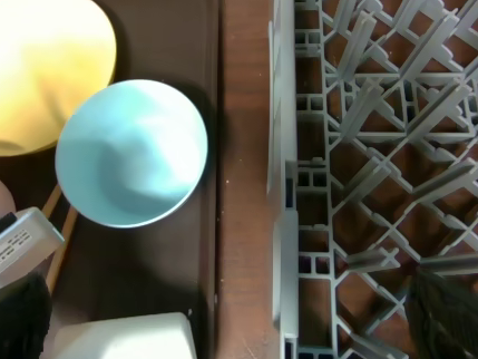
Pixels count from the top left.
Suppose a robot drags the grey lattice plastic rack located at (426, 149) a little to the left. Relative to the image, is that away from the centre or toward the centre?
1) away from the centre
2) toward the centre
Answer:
2) toward the centre
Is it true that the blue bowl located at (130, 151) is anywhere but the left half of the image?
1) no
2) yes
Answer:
1) no
